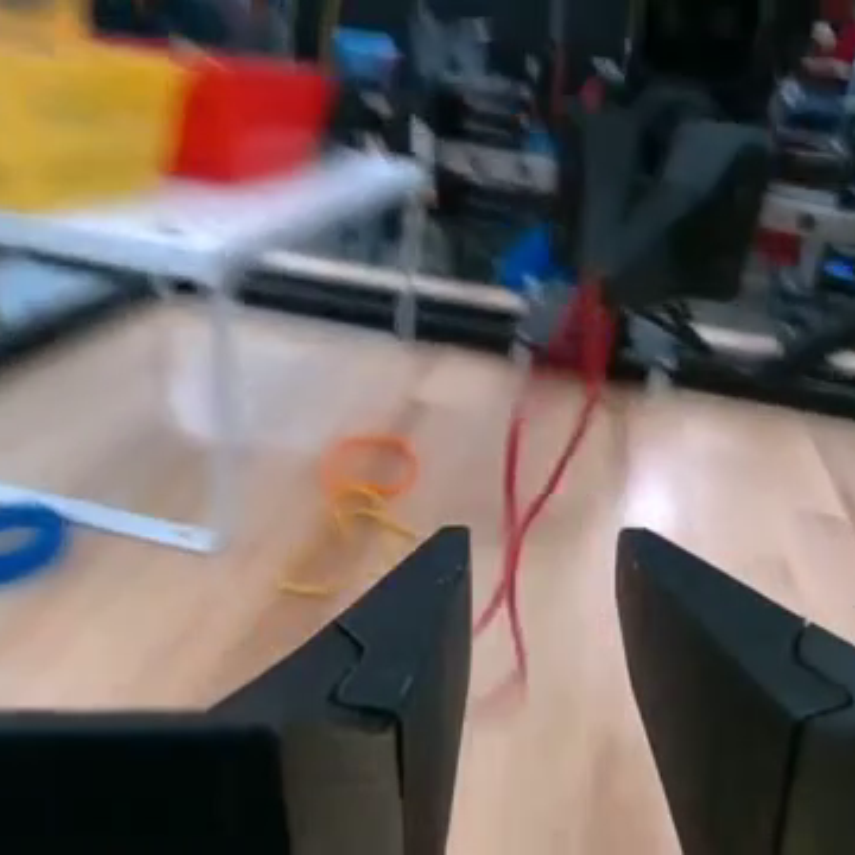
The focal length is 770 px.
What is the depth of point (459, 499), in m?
0.411
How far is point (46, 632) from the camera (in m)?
0.286
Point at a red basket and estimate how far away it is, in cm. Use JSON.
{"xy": [260, 98], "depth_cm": 38.4}
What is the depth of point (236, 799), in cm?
3.6
